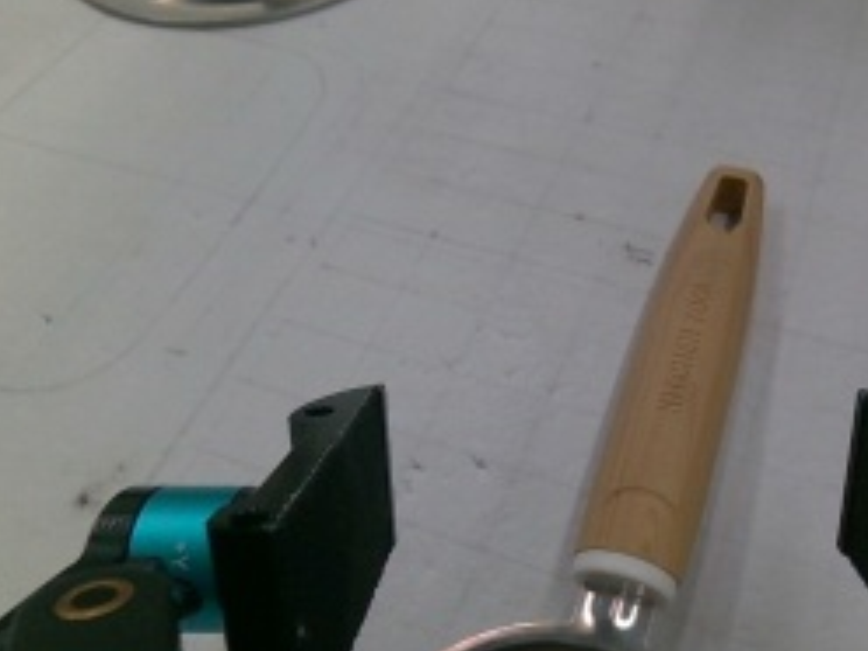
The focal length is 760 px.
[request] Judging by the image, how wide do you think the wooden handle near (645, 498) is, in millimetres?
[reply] Around 22 millimetres
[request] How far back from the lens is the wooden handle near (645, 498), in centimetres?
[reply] Around 14.5 centimetres
